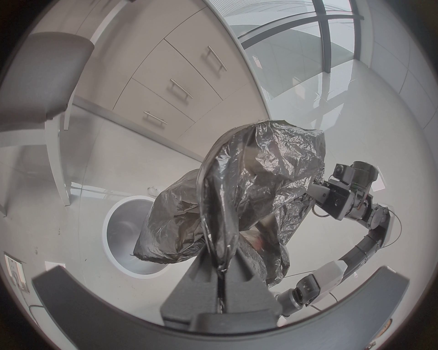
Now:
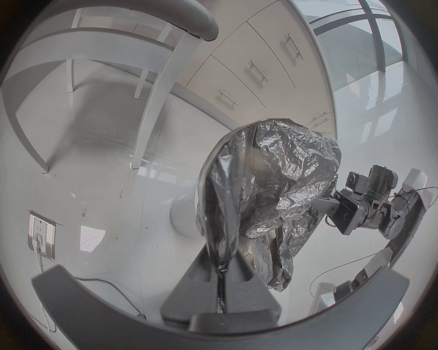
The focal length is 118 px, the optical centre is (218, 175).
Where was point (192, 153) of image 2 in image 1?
[121, 180]
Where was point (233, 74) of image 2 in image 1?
[156, 94]
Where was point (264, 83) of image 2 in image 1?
[189, 100]
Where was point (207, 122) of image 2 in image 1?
[138, 143]
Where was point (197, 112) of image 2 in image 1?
[129, 133]
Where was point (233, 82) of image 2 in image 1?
[156, 102]
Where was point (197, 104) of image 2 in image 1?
[128, 126]
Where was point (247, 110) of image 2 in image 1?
[177, 127]
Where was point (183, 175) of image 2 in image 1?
[112, 205]
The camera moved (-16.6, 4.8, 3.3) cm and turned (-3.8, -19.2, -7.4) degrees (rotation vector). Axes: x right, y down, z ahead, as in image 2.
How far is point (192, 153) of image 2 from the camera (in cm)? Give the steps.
In image 1: (121, 180)
Lens distortion: too large to triangulate
Depth ≈ 58.2 cm
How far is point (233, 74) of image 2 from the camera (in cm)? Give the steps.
In image 1: (156, 94)
Lens distortion: too large to triangulate
Depth ≈ 48.9 cm
